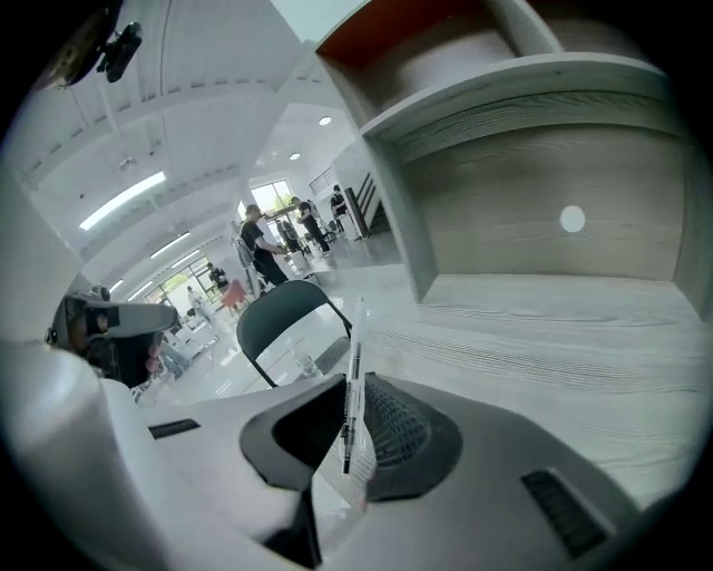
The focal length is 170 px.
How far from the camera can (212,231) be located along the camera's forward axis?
3.027 metres

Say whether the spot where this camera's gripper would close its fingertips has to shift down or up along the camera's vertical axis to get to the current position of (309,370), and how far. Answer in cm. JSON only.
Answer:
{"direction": "down", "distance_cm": 26.3}

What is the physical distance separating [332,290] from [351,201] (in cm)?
244.2

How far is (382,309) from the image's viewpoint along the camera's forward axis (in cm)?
37.8

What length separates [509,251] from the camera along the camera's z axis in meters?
0.278

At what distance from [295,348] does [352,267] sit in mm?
1919

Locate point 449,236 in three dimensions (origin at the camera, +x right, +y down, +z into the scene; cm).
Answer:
(21.1, -12.2, 34.9)

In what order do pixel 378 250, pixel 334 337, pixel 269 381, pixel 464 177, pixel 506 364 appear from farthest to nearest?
pixel 378 250, pixel 334 337, pixel 269 381, pixel 464 177, pixel 506 364

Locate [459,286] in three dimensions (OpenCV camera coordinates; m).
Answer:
(0.224, -0.009, 0.337)

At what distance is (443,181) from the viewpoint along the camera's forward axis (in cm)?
28.7

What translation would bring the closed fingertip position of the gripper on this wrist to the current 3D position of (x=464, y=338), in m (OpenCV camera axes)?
(0.168, 0.020, 0.118)

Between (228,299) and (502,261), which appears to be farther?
(228,299)

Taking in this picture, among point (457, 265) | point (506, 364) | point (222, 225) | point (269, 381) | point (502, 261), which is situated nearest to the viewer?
point (506, 364)

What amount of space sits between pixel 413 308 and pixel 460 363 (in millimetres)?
156

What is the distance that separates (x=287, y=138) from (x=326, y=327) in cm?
360.9

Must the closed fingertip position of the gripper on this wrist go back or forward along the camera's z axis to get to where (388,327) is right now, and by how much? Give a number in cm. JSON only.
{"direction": "forward", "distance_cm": 21.3}

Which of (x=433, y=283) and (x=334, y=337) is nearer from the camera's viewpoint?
(x=433, y=283)

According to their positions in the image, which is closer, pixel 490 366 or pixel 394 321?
pixel 490 366

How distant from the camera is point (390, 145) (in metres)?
0.268

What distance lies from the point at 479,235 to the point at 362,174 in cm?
486.1

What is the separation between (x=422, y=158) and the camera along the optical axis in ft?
0.925

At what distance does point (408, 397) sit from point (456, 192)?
375mm

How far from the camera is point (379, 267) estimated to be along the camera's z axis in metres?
2.037

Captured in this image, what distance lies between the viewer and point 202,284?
10.305ft

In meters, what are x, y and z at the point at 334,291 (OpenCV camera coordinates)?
(-0.372, 0.026, 2.687)

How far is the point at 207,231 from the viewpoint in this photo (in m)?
2.960

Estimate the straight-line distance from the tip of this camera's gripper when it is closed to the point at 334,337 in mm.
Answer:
1632
